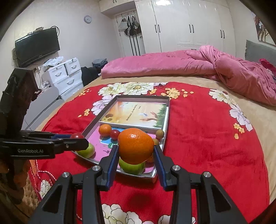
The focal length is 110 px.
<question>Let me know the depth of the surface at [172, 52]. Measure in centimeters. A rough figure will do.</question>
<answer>Roughly 97 cm</answer>
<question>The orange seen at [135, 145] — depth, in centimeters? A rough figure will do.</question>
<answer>Roughly 10 cm</answer>
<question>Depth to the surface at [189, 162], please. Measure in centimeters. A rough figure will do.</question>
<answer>Roughly 20 cm</answer>
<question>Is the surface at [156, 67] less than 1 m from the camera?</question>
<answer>Yes</answer>
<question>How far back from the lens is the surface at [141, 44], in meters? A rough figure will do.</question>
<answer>Roughly 2.62 m</answer>
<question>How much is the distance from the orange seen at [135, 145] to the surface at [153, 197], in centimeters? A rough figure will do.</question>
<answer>Roughly 14 cm</answer>
